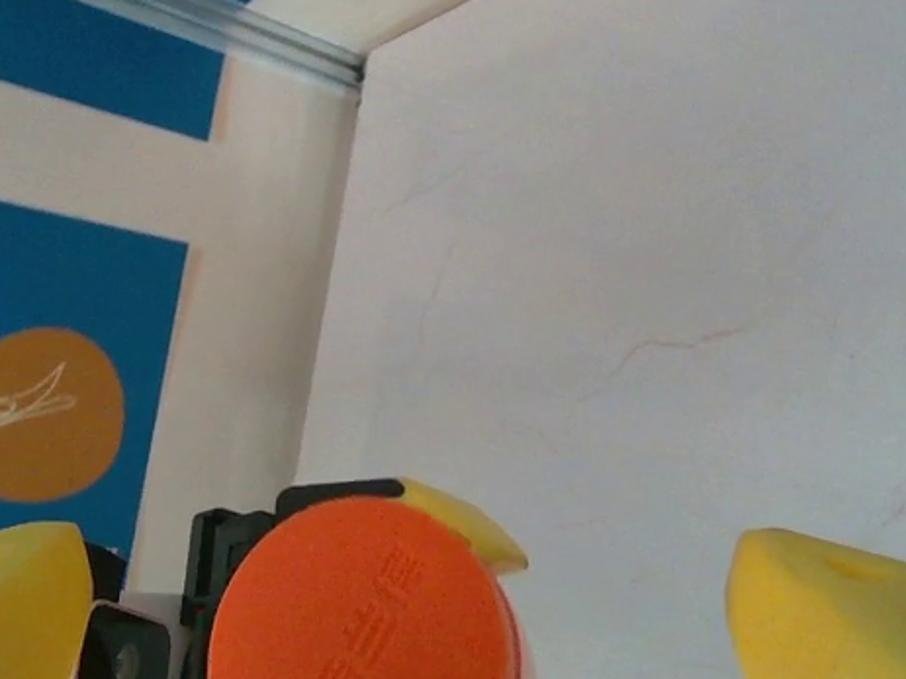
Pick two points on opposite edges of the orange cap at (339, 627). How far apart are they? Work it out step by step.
Actual span ≈ 5.0 cm
Edges: (214, 627), (517, 627)
Apparent span = 517 − 214 = 303 px
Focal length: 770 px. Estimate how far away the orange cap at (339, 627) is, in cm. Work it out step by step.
Depth = focal length × actual span ÷ apparent span = 770 × 5.0 ÷ 303 = 12.7 cm
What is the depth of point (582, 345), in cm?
48.2
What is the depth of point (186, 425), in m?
0.78
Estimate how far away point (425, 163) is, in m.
0.68
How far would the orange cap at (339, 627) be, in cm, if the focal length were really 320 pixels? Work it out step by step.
Depth = focal length × actual span ÷ apparent span = 320 × 5.0 ÷ 303 = 5.3 cm
